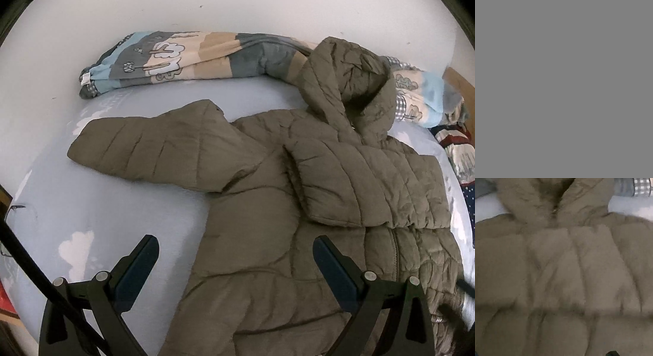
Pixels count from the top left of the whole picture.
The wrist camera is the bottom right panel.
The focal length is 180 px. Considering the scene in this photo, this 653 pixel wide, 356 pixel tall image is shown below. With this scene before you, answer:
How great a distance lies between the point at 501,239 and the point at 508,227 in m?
0.077

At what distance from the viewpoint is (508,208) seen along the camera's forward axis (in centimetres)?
38.2

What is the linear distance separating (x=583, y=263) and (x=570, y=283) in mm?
38

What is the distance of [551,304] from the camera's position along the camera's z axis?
211mm

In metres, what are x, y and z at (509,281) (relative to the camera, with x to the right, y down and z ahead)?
(-0.071, 0.018, 0.233)

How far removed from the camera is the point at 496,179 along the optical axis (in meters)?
0.530

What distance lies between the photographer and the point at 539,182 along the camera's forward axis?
1.367ft

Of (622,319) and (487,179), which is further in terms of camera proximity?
(487,179)

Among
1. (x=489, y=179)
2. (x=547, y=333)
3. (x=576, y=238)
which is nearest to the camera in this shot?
(x=547, y=333)

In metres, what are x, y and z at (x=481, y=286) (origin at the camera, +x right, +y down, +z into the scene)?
(-0.111, 0.024, 0.229)

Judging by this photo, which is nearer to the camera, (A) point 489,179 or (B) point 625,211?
(B) point 625,211

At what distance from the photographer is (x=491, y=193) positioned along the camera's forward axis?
58.3 centimetres

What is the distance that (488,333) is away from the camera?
0.187 m

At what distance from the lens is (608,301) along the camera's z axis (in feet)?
0.690

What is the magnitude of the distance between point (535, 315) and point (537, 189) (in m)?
0.320

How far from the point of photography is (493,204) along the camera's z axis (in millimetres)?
515

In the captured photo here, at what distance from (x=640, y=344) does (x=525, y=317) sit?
13.5cm
